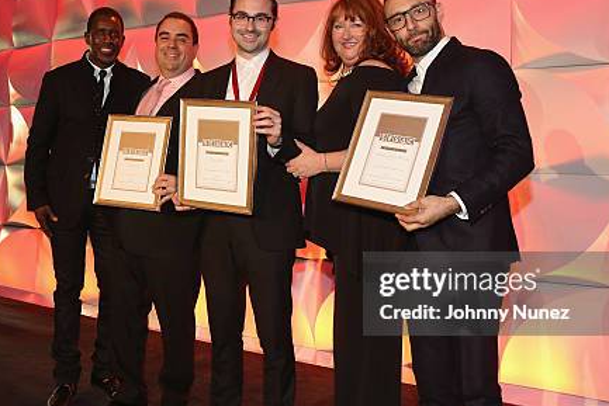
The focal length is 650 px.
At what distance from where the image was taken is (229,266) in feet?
7.75

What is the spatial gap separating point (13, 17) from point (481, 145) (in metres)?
5.39

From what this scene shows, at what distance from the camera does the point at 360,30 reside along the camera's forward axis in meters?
2.12

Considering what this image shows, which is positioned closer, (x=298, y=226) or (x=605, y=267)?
(x=298, y=226)

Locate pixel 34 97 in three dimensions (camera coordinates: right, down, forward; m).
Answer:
(-2.39, -0.93, 5.65)

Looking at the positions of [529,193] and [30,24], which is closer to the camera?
[529,193]

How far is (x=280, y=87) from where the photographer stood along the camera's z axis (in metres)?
2.25

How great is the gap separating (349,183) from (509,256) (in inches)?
20.8

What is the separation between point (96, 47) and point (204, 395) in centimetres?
184

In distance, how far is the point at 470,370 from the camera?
1906 millimetres

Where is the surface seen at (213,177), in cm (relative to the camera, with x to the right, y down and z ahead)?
(-31, -9, 221)

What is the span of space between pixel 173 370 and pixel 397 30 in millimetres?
1663

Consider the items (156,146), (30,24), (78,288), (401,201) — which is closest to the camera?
(401,201)

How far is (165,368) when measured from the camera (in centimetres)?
273

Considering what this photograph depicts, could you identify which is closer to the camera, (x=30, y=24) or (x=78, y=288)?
(x=78, y=288)

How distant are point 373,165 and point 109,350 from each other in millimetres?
1946

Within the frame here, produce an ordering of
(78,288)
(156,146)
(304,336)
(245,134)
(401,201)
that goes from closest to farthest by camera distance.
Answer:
(401,201) < (245,134) < (156,146) < (78,288) < (304,336)

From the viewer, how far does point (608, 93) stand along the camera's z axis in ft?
10.5

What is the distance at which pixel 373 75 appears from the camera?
6.76ft

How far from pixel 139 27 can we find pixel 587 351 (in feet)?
12.7

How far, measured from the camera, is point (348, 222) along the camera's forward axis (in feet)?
6.95

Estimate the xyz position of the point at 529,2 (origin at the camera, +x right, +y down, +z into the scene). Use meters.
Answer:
(1.17, -1.05, 3.39)

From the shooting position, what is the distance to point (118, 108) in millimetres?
3036
